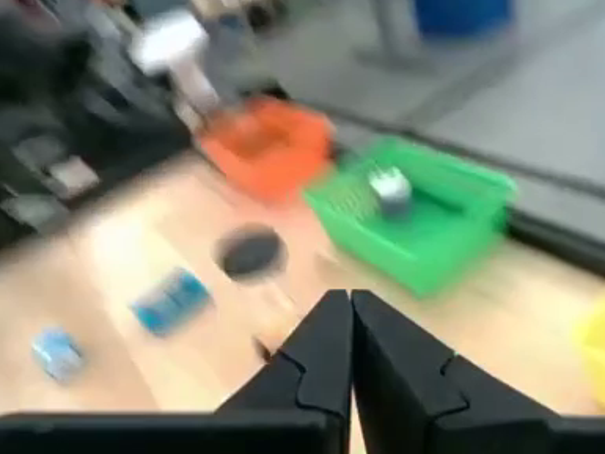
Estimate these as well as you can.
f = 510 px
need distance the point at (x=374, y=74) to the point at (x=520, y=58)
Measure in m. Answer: approx. 0.847 metres
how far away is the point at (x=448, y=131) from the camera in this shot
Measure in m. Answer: approx. 2.402 metres
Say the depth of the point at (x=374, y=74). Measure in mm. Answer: approx. 3191 millimetres
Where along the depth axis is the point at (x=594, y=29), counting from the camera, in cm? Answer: approx. 286.6 centimetres
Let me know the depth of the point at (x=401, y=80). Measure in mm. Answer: approx. 3024 millimetres
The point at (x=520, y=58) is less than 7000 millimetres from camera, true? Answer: yes
